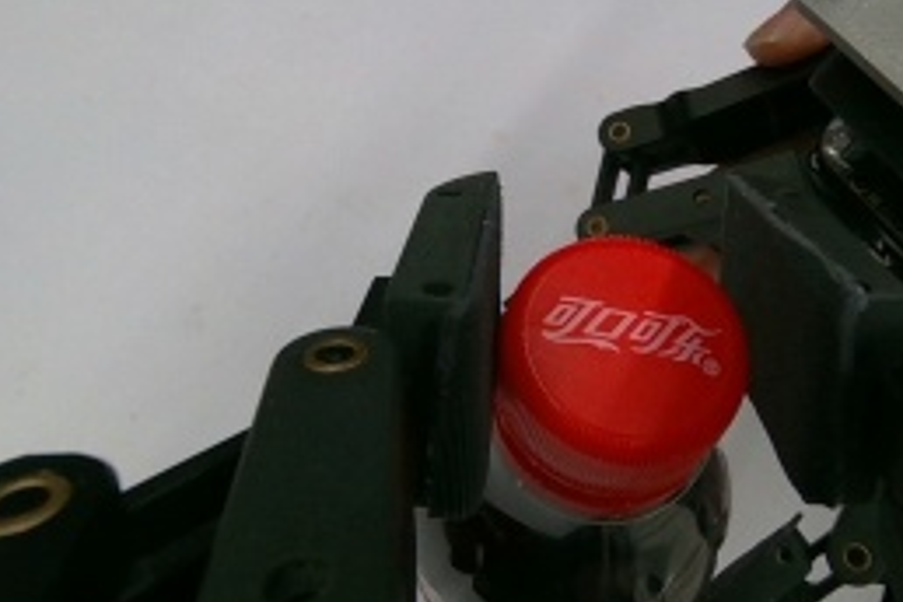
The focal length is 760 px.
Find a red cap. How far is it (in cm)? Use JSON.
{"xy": [624, 334], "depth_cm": 9.1}
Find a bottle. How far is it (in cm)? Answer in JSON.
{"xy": [572, 572], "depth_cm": 12.1}
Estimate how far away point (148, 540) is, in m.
0.07
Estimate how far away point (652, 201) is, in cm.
16.8
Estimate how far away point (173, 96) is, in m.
0.34
